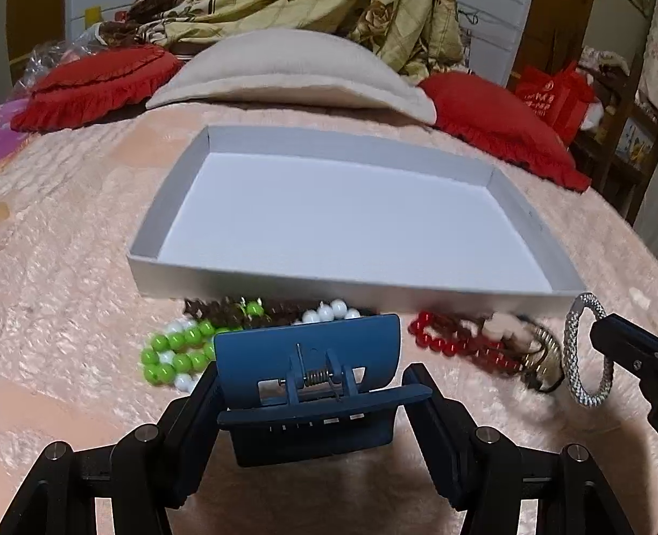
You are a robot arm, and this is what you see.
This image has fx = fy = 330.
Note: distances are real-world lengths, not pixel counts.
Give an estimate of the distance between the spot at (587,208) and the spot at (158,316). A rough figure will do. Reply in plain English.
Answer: The estimated distance from the spot at (158,316) to the spot at (587,208) is 0.64 m.
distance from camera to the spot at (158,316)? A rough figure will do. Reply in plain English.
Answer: Relative to the camera, the spot at (158,316) sits at a depth of 0.17 m.
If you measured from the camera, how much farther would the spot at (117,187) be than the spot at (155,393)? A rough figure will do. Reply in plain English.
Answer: The additional distance from the camera to the spot at (117,187), beyond the spot at (155,393), is 0.12 m.
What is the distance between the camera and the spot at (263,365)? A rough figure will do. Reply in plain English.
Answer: The spot at (263,365) is at a depth of 0.10 m.
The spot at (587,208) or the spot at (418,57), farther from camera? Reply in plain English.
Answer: Between the spot at (418,57) and the spot at (587,208), the one that lies farther from the camera is the spot at (418,57).
